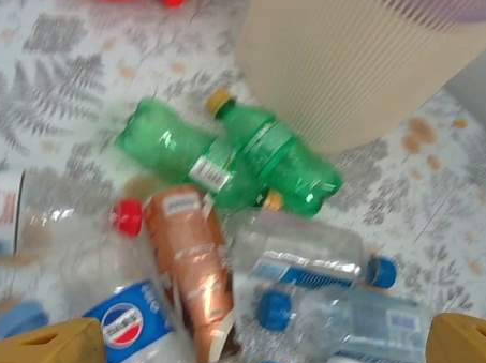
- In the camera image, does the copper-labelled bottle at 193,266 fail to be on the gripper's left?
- no
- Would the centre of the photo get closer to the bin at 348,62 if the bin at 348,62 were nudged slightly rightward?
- no
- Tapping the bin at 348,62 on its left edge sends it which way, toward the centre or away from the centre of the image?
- away from the centre
